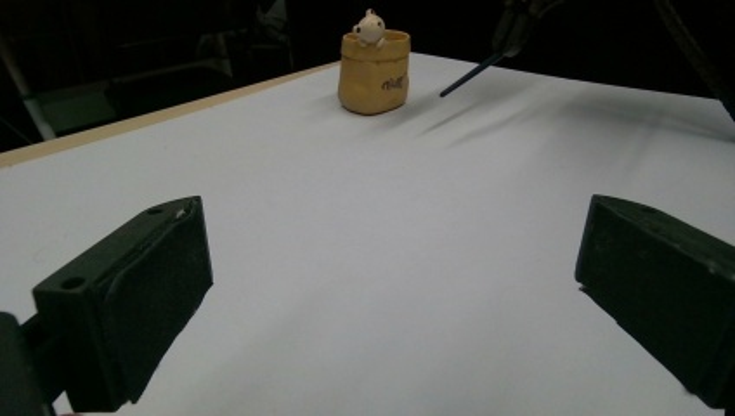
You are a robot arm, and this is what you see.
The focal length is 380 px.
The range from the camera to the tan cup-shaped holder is 40.1 cm.
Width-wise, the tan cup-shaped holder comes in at 7.6 cm.
